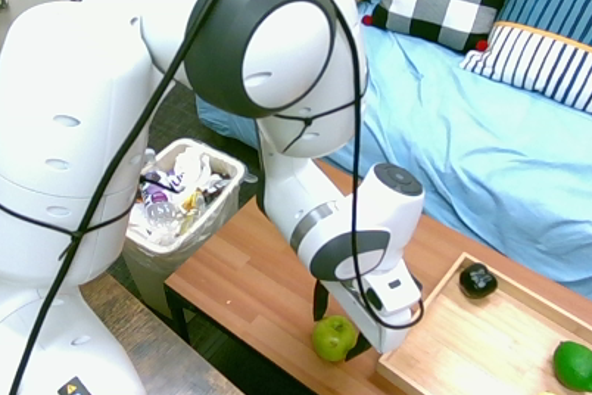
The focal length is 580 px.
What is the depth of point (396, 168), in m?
0.747
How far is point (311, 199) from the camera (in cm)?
72.9
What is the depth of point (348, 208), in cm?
71.0
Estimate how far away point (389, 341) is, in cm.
80.3
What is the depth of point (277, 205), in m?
0.754
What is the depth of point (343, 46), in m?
0.477
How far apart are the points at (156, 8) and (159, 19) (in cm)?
0.8
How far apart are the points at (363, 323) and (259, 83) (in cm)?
57.1
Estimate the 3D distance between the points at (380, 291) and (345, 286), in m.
0.092
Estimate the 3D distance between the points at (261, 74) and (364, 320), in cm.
57.1
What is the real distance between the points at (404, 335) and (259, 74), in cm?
57.3
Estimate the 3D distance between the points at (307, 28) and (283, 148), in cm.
22.1
